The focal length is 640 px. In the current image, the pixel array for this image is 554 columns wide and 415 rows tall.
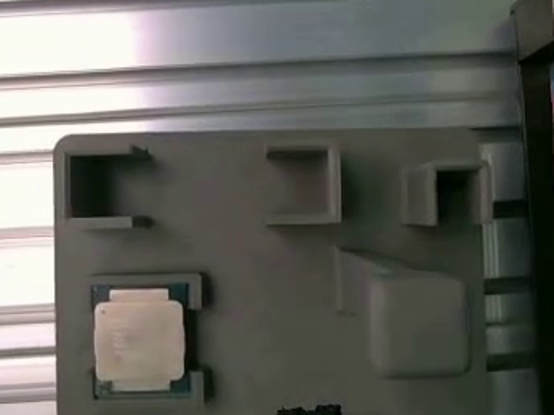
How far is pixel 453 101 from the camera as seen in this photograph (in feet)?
1.095

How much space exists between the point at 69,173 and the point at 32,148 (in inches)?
2.19

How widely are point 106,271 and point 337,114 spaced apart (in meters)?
0.143

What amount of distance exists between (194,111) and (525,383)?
22.3cm

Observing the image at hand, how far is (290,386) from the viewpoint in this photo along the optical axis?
32.5 centimetres

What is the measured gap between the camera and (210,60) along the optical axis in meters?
0.328

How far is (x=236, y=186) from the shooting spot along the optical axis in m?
0.323

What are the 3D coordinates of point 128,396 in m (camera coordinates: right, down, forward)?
(-0.071, 0.091, 0.308)

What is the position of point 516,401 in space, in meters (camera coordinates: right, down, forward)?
(0.124, 0.101, 0.334)

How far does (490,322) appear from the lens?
0.334 metres

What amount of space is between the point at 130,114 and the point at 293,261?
113 mm

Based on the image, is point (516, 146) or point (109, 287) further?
point (516, 146)

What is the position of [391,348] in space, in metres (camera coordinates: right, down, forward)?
(0.033, 0.041, 0.186)

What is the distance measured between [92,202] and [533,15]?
229 mm

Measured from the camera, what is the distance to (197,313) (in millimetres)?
323

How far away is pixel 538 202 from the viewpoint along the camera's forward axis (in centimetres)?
31.7

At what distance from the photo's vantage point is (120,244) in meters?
0.321

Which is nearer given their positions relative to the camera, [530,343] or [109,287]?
[109,287]

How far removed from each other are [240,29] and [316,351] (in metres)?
0.170

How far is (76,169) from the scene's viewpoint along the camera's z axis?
0.954ft
